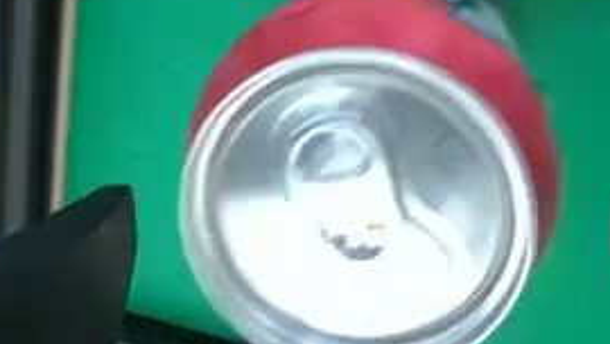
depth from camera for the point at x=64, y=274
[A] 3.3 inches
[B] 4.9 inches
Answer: [A]
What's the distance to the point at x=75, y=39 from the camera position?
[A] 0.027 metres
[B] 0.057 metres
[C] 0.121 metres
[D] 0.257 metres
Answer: [D]
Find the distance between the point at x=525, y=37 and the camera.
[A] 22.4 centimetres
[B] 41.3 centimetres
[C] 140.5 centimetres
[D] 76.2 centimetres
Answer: [A]
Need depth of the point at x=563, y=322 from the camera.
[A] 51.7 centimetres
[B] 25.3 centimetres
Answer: [B]
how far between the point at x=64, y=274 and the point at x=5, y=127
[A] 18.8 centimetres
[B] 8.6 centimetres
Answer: [A]
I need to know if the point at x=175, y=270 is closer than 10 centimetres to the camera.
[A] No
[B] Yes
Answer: [A]
